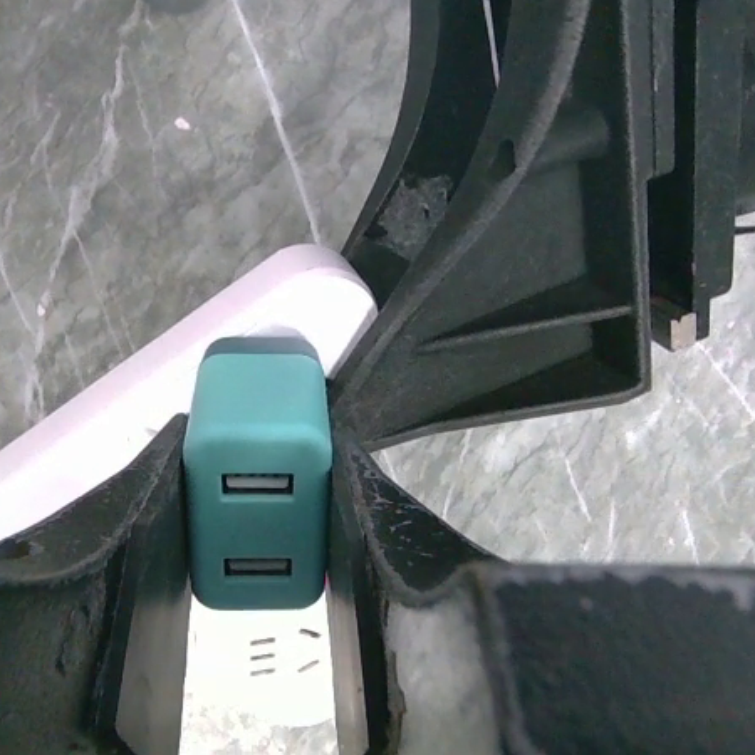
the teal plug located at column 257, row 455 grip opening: 2.5 cm
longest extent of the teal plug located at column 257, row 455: 5.7 cm
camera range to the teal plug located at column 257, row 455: 11.1 cm
